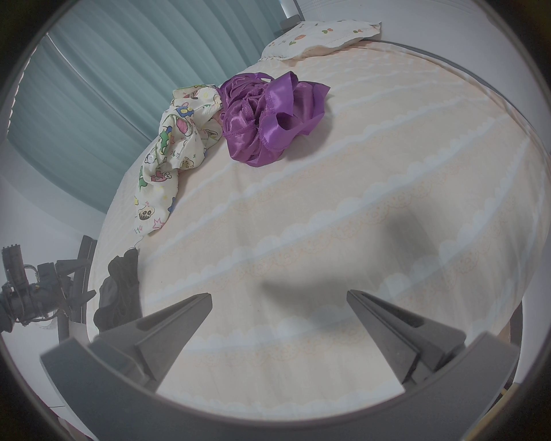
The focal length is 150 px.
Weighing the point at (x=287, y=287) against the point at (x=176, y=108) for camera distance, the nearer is the point at (x=287, y=287).
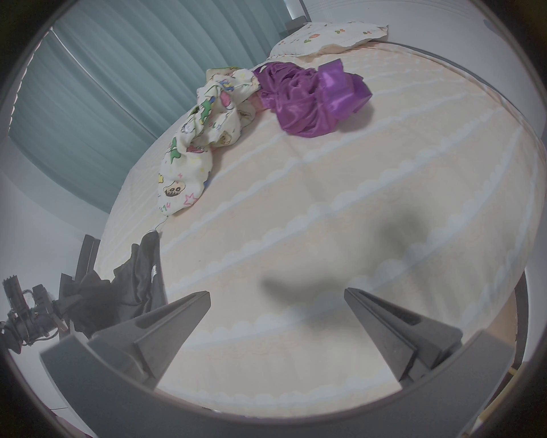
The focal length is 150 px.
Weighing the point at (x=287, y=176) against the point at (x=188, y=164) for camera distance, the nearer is the point at (x=287, y=176).
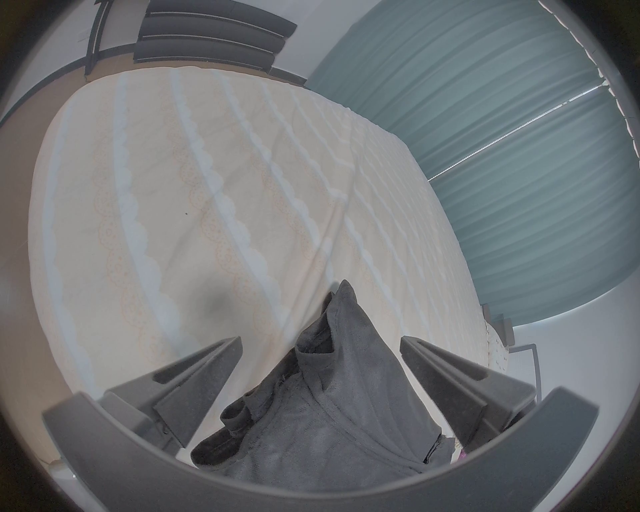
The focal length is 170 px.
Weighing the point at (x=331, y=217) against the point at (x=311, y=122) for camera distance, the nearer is the point at (x=331, y=217).
